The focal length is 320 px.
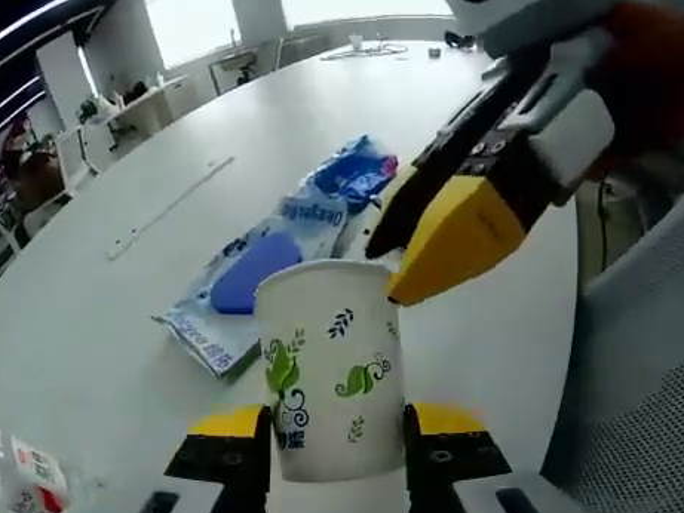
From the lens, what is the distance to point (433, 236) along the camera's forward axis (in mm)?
90

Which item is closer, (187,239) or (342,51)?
(187,239)

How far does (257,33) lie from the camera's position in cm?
241.9

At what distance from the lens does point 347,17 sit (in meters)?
2.103

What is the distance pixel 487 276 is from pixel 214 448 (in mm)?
255

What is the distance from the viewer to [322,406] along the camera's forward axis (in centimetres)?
9.3

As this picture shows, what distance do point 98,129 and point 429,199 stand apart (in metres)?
3.474

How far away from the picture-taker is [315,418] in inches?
3.63

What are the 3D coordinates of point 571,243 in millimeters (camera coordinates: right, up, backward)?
(246, 16, -269)

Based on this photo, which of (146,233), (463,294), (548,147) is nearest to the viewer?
(548,147)

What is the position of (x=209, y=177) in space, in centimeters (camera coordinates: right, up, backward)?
(-23.1, 14.1, -50.3)

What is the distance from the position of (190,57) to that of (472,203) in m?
4.477

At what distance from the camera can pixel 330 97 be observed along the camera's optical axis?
72.2 centimetres

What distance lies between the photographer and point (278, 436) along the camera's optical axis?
0.100 meters

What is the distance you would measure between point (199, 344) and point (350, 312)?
186 mm

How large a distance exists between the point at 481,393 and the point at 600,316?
5.19 inches

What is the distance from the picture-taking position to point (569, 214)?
30.2cm

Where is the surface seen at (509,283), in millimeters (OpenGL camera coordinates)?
(150, -23, -251)

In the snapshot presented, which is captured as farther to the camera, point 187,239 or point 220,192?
point 220,192

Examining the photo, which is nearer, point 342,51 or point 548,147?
point 548,147

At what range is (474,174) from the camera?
8.6 centimetres

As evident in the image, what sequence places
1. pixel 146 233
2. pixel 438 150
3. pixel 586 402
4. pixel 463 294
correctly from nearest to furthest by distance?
1. pixel 438 150
2. pixel 586 402
3. pixel 463 294
4. pixel 146 233

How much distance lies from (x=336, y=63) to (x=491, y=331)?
4.118 feet
